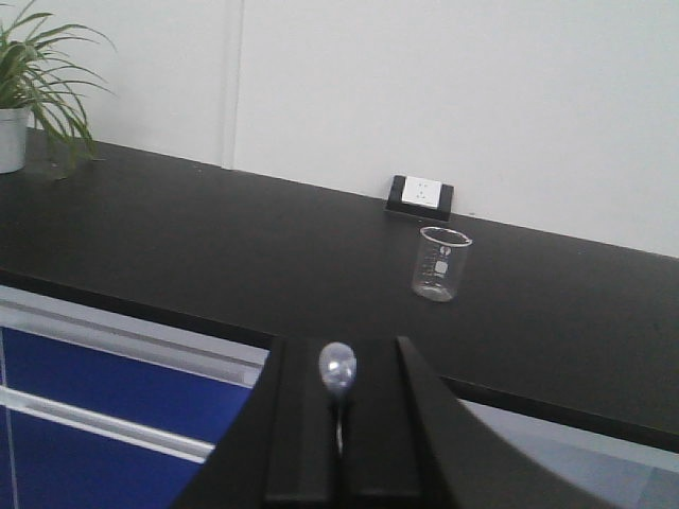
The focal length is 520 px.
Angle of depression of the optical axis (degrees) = 22
